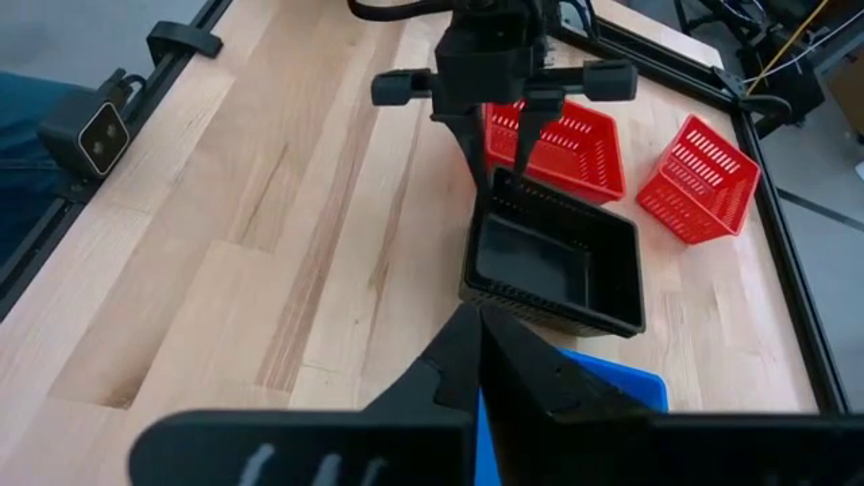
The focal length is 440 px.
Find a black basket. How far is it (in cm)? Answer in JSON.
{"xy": [554, 249], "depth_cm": 44.3}
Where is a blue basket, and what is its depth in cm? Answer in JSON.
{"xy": [643, 385], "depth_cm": 33.3}
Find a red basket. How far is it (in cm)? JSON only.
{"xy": [699, 180], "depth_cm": 58.1}
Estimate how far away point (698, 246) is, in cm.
52.6
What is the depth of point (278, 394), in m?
0.305
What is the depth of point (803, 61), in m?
2.648
